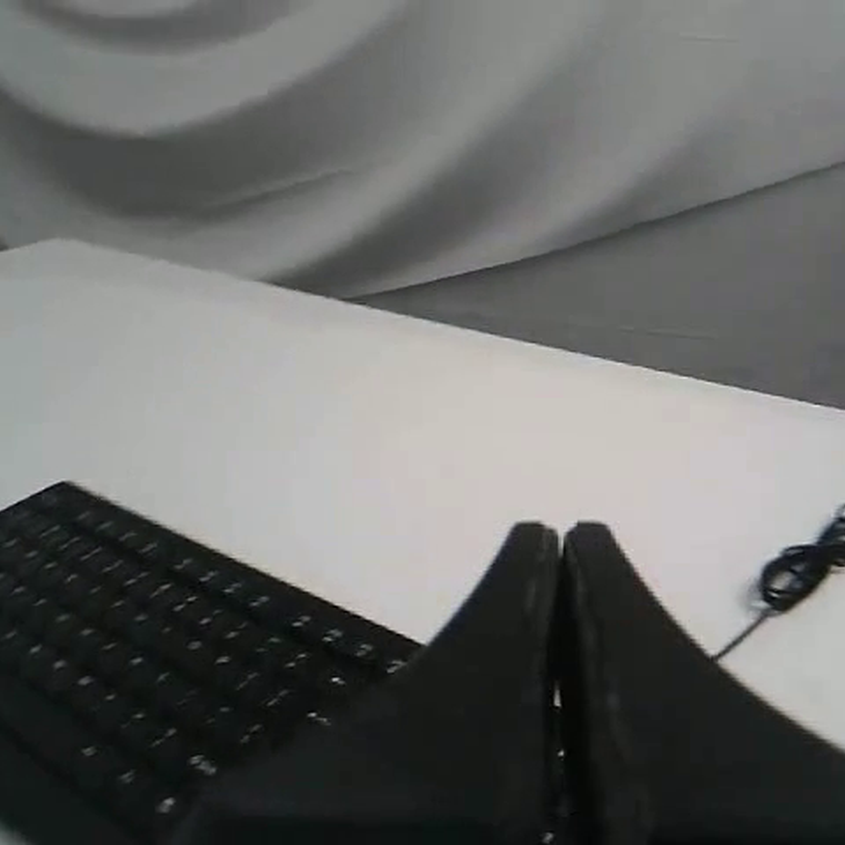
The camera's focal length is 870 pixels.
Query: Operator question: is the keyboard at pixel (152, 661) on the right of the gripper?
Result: no
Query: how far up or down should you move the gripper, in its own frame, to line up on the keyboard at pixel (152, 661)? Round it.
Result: down 17 centimeters
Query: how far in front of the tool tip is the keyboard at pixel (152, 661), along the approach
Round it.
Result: 22 centimeters
